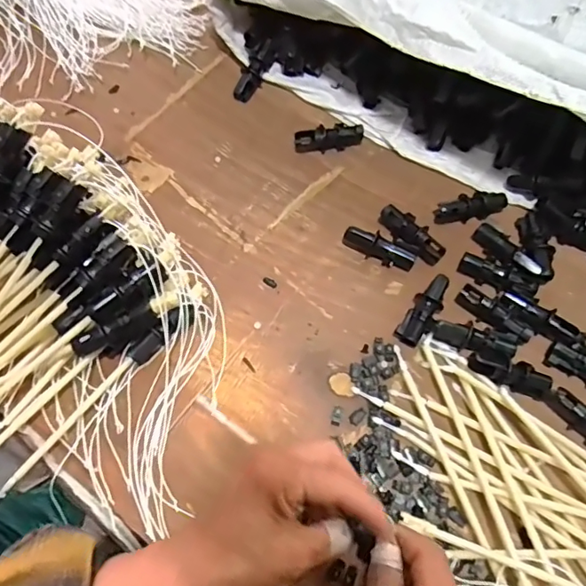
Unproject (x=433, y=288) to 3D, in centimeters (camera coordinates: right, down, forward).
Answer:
(12.1, -0.4, 44.9)

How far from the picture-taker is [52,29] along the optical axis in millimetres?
566

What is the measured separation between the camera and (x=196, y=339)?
0.440m

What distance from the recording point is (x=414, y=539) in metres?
0.305

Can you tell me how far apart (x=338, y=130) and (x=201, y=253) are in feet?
0.592

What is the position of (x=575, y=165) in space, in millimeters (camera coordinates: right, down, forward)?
(252, -114, 466)

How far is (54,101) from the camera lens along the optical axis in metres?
0.532

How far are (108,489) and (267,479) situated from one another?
0.182 m

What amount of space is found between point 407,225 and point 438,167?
8.6 cm

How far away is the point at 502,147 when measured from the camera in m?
0.509

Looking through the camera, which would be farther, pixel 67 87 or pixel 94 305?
pixel 67 87

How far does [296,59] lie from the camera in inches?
21.33

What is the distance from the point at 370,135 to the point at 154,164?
22.0cm

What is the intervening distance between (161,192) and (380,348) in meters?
0.257

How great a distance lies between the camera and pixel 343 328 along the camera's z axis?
0.451m

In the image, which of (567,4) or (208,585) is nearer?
(208,585)

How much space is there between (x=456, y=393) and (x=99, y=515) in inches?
11.46

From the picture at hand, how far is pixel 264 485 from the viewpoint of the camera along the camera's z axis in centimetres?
27.1

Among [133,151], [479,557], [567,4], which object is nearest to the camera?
[479,557]

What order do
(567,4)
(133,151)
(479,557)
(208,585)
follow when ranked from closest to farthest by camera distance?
(208,585), (479,557), (567,4), (133,151)

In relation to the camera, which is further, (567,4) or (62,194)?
(567,4)

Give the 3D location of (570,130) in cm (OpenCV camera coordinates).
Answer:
(25.2, -14.8, 47.4)

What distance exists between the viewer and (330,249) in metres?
0.482
